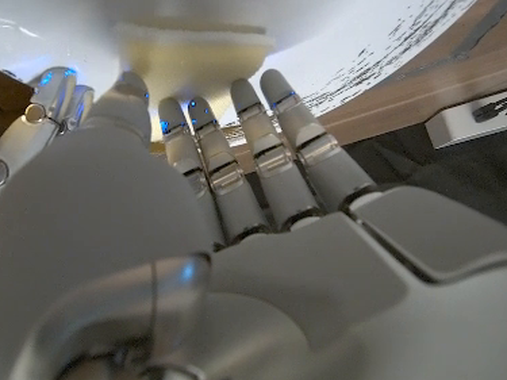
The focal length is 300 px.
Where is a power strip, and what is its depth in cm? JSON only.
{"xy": [496, 112], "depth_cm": 40.5}
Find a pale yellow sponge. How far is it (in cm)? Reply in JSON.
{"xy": [192, 43], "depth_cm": 13.7}
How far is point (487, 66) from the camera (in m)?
0.31
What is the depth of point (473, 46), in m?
0.26
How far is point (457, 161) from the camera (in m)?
0.49
